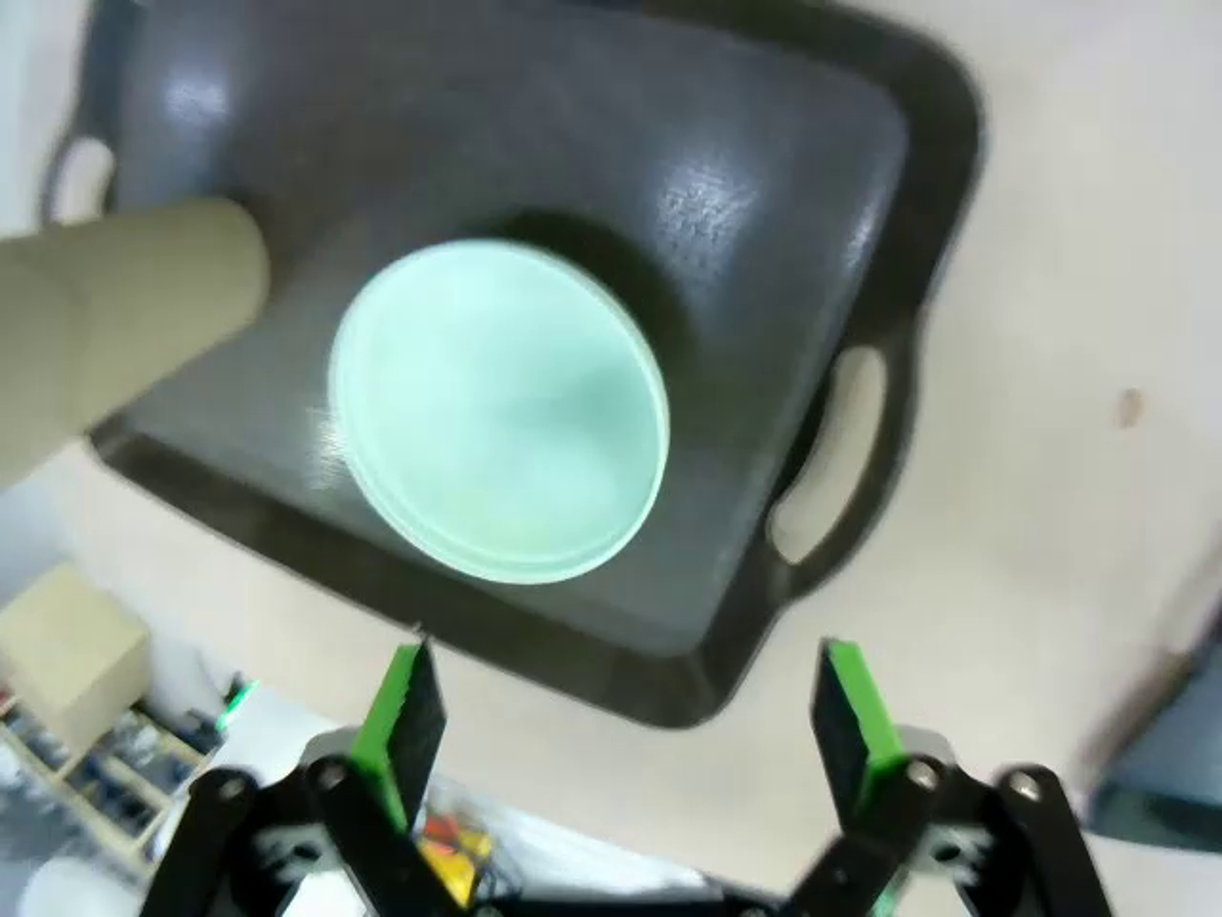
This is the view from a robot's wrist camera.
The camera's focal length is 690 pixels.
the mint bowl_width (centimetres):
11.5
the mint bowl z distance from camera (centimetres):
26.0
